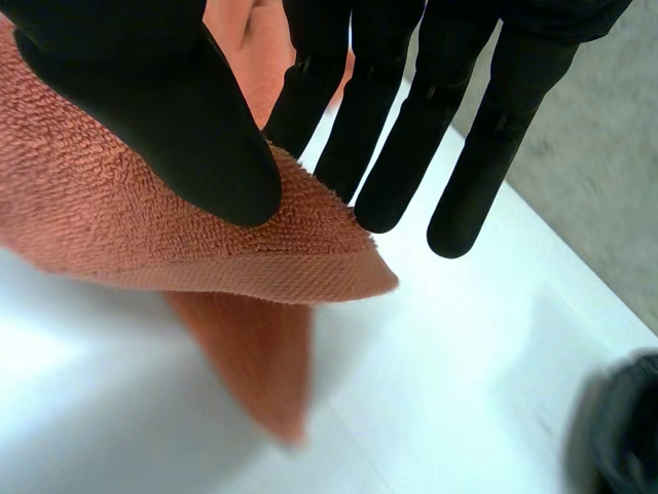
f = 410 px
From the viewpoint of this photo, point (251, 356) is 223 mm away.
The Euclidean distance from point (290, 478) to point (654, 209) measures 608 mm.
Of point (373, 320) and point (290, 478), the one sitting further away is point (373, 320).
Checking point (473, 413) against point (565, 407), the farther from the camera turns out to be point (565, 407).
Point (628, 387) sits 332 mm from the camera.
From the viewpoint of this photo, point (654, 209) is 549 mm away.
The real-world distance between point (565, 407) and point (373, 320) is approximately 199 mm.
